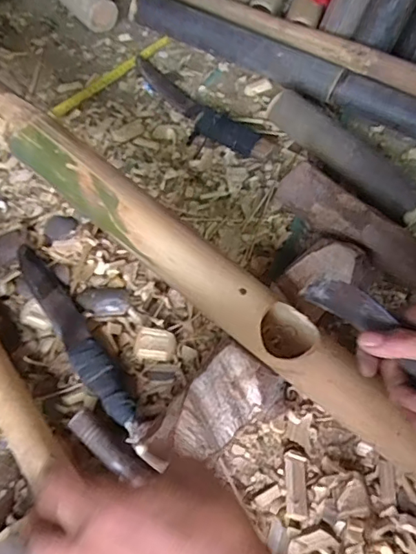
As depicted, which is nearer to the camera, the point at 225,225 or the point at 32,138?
the point at 32,138

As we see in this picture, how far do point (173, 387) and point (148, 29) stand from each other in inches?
24.69

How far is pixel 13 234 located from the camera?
620mm

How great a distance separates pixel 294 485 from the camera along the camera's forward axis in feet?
1.64

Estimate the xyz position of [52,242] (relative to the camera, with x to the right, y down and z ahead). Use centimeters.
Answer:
(-19.6, -4.4, 62.0)

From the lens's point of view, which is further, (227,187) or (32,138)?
(227,187)

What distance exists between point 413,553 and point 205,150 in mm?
541

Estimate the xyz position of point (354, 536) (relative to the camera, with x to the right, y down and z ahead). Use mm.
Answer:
(140, 247, 480)

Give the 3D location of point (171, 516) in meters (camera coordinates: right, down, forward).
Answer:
(-0.021, 0.136, 0.287)

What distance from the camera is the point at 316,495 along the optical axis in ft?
1.63

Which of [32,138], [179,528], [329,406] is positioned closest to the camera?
[179,528]

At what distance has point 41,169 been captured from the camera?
1.749 ft

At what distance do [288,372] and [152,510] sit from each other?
0.23 m

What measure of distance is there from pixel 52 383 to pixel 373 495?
1.157 ft

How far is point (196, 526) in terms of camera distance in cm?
28.3

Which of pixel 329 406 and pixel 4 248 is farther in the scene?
pixel 4 248

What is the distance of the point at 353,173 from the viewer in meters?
0.66

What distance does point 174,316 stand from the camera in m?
0.59

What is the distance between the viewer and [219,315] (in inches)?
19.86

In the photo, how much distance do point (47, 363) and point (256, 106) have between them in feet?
1.62

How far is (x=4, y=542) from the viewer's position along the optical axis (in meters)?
0.41

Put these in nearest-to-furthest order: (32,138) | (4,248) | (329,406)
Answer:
(329,406) < (32,138) < (4,248)

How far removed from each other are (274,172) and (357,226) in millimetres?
164
